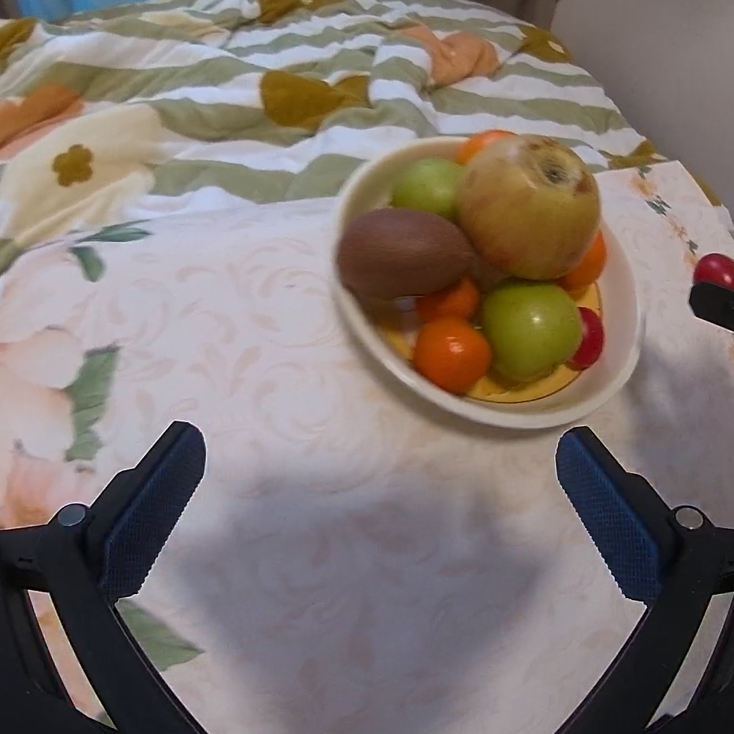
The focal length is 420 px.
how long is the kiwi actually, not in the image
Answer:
around 63 millimeters
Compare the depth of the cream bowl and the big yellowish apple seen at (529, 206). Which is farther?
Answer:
the cream bowl
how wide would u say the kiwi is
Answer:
around 40 millimeters
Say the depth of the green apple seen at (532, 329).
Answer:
around 189 millimeters
